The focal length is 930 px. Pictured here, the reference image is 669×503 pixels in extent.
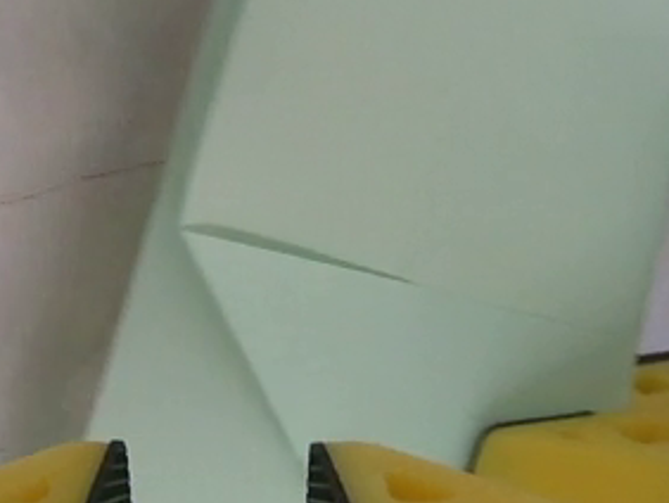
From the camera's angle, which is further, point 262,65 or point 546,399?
point 546,399

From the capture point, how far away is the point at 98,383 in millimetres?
199

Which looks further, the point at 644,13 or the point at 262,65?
the point at 644,13

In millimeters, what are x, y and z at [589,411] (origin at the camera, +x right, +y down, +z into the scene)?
(48, 30, 191)

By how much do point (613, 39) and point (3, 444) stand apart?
0.469ft

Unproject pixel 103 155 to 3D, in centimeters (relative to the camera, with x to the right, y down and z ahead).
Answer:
(-4.7, -1.9, 18.6)

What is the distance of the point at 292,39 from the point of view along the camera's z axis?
0.509 feet

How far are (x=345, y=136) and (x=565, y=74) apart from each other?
4.7cm

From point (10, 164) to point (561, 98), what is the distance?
10.4 centimetres

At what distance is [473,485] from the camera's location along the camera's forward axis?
0.08 meters

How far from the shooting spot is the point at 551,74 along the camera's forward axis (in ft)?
0.58

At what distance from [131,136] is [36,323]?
43mm

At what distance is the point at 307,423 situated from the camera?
172mm

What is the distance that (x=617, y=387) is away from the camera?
193 millimetres

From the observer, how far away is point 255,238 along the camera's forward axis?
15.8 centimetres

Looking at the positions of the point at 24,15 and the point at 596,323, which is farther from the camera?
the point at 596,323

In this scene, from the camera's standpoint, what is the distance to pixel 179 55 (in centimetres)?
19.6

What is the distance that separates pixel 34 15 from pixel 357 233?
7.1 cm

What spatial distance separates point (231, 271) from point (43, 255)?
0.149 ft

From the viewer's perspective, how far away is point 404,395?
17.7 centimetres

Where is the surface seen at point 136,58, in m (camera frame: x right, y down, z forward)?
(-0.041, -0.040, 0.186)
